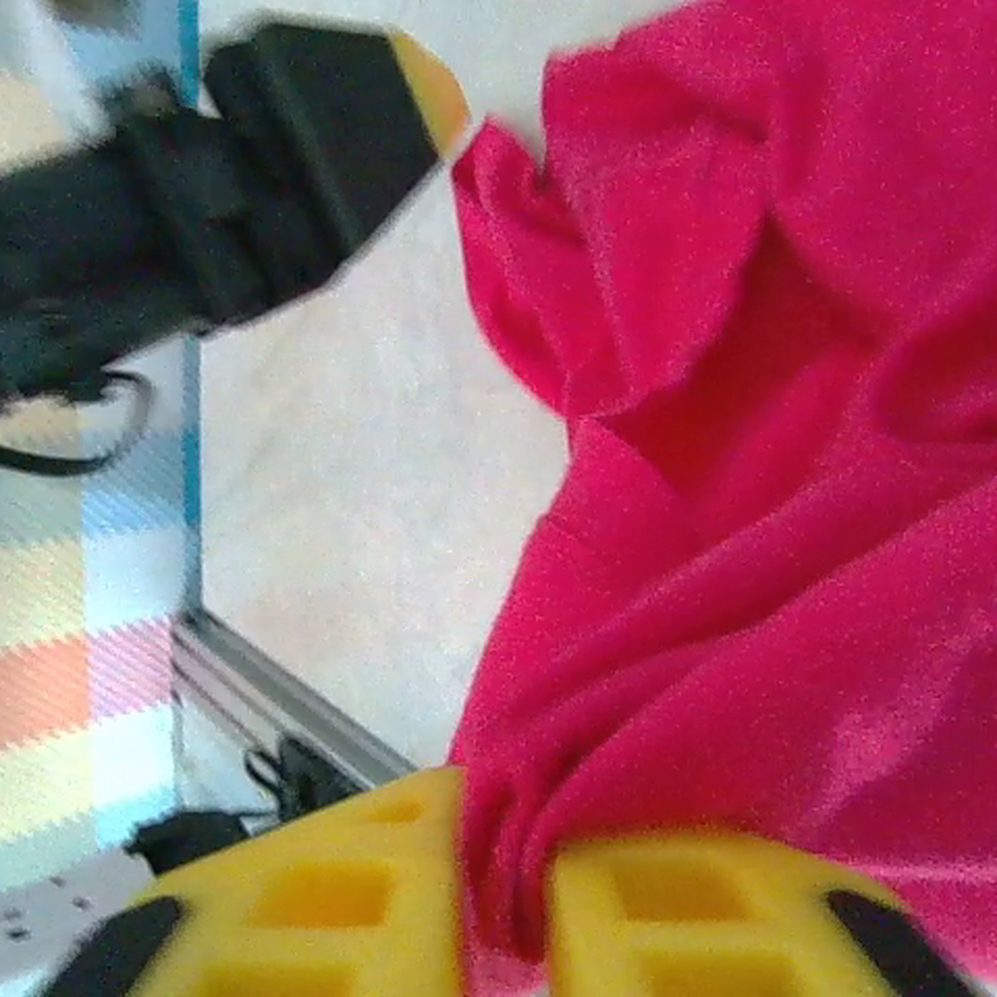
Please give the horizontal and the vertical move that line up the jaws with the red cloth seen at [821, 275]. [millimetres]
right by 94 and up by 28
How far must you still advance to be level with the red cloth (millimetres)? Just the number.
170
